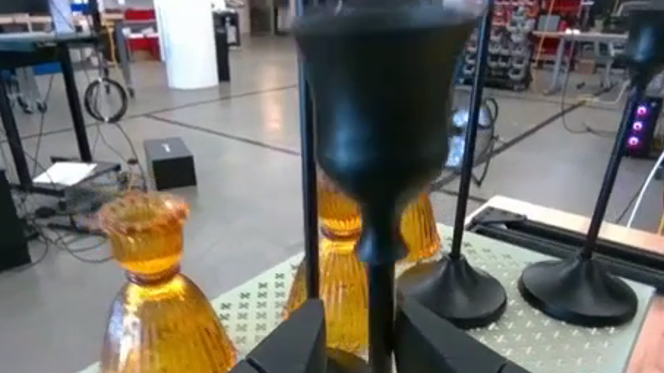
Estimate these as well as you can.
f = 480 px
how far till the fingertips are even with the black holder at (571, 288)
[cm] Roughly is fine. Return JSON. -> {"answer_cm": 17}
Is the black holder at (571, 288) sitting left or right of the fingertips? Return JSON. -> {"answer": "right"}
